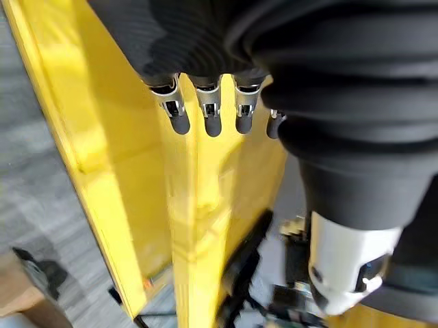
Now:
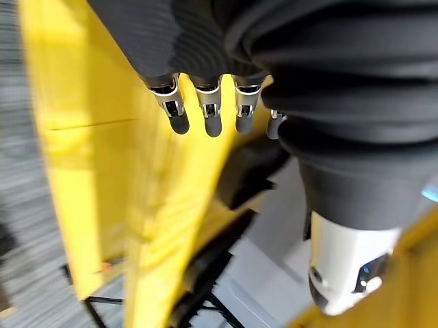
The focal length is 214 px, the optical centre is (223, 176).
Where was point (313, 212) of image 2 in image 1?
on the gripper
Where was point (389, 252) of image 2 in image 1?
on the gripper
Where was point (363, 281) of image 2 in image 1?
on the gripper
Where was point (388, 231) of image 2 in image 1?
on the gripper
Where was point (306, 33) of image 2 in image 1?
on the gripper
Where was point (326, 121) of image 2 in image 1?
on the gripper
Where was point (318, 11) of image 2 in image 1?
on the gripper
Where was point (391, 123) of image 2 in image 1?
on the gripper
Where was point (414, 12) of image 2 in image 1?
on the gripper
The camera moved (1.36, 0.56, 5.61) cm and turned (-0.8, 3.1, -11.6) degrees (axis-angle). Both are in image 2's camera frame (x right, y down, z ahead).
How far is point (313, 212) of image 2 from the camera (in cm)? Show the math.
Match in image 1: it moves with the camera, so can't triangulate
Depth by eye: about 8.6 cm
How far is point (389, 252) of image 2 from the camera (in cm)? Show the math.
Match in image 1: it moves with the camera, so can't triangulate
Depth by eye: about 8.5 cm
